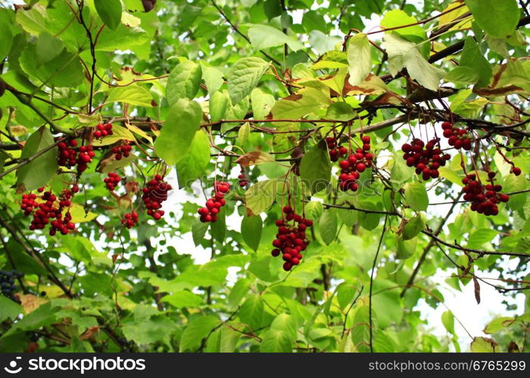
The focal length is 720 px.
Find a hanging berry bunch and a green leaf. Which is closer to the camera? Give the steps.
Hanging berry bunch: pixel (291, 237), depth ≈ 85.8 cm
Green leaf: pixel (179, 131), depth ≈ 71.1 cm
Depths: 71.1 < 85.8
Closer to the camera: green leaf
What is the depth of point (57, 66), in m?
0.834
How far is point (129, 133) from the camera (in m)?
0.868
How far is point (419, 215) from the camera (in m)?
0.919
